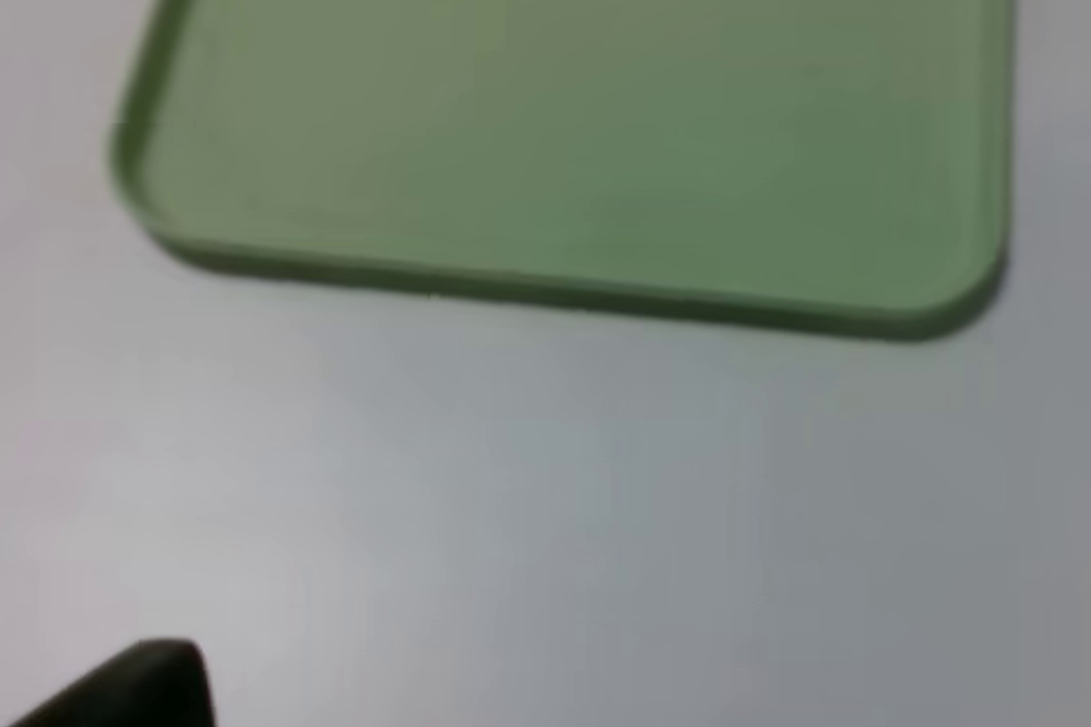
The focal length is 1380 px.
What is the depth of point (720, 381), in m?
0.398
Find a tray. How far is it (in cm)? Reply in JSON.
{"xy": [588, 85], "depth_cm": 43.2}
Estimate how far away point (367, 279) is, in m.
0.403
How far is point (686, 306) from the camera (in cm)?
40.4
